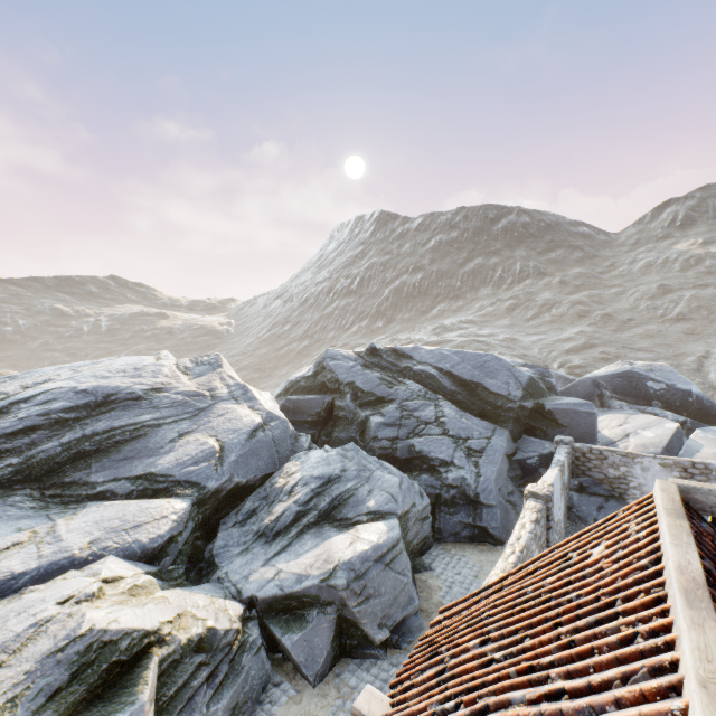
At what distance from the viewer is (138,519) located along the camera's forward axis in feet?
31.6

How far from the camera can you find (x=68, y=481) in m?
11.6

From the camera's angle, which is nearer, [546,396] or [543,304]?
[546,396]

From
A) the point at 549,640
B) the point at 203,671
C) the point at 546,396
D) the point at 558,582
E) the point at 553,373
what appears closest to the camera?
the point at 549,640

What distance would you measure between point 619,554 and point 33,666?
813 centimetres

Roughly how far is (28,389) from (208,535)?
10.0 m

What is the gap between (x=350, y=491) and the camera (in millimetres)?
12336

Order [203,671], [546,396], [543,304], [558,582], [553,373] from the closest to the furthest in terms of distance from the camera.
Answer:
[558,582], [203,671], [546,396], [553,373], [543,304]

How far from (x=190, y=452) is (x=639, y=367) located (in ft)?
83.6

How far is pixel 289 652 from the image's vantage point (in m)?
8.41

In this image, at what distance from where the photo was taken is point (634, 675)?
8.04ft

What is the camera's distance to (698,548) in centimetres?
349

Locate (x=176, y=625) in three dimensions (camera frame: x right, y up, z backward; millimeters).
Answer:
(-3654, -5385, -7195)

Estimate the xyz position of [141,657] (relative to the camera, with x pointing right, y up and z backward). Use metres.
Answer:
(-3.82, -5.28, -6.32)

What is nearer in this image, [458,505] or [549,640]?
[549,640]

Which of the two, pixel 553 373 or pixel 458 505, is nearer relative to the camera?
pixel 458 505

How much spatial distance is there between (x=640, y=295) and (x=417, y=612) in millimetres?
68546

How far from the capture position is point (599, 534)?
4621 mm

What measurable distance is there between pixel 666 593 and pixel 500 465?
12.5m

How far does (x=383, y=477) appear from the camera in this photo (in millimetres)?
12906

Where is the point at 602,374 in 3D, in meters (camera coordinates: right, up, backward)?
(15.58, -1.03, -22.81)

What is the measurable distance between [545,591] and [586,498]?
42.1 feet

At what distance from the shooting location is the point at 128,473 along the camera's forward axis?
11727 millimetres
